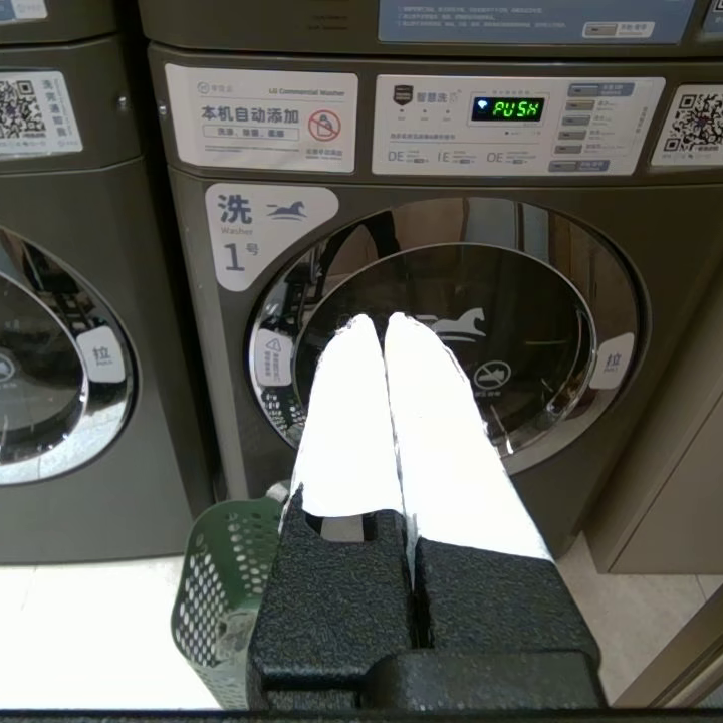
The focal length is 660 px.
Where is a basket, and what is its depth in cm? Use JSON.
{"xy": [226, 578], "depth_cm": 119.1}
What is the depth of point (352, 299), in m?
0.85
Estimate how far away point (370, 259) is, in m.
0.81
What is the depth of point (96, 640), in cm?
123.7
